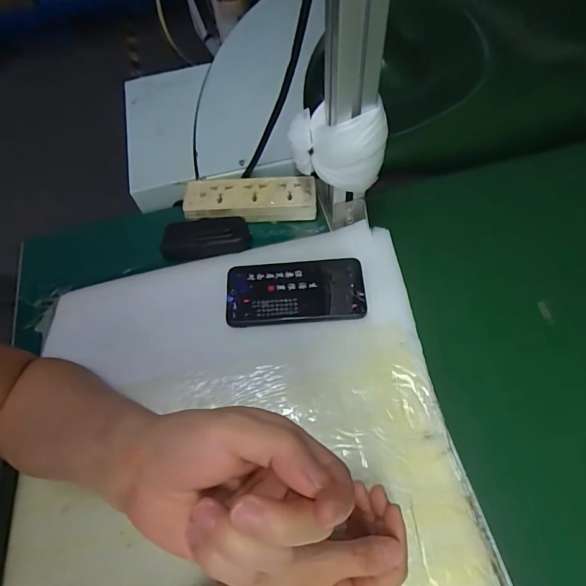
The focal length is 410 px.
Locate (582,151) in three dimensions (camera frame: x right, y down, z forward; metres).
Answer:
(0.412, -0.201, 0.590)

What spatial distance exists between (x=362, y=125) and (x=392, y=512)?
13.18 inches

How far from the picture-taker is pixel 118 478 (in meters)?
0.231

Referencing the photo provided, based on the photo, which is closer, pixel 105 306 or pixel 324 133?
pixel 324 133

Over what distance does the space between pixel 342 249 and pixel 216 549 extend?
35.3 cm

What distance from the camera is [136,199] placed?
0.558 m

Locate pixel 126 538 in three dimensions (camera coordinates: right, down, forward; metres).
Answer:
(-0.151, 0.223, 0.376)

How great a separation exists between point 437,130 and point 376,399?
1.328 feet

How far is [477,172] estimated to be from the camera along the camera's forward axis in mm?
591

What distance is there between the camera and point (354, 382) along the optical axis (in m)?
0.426

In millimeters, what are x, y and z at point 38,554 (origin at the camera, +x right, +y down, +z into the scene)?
(-227, 233, 369)

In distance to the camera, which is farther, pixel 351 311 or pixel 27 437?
pixel 351 311

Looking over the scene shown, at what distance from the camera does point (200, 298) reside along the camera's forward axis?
1.643 ft

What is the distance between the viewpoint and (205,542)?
19.7 cm

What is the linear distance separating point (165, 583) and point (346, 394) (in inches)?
9.04

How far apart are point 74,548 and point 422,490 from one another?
0.319 meters

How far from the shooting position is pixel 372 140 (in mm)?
399

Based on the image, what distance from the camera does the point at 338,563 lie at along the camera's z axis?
28.7 centimetres

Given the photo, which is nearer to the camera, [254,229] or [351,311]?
[351,311]

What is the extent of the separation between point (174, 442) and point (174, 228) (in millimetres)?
358

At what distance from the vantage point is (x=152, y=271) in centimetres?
50.9

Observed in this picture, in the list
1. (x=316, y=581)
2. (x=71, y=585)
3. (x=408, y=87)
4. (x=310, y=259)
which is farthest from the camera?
(x=408, y=87)

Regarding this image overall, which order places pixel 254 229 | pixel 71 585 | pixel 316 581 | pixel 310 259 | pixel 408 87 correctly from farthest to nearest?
pixel 408 87 → pixel 254 229 → pixel 310 259 → pixel 71 585 → pixel 316 581
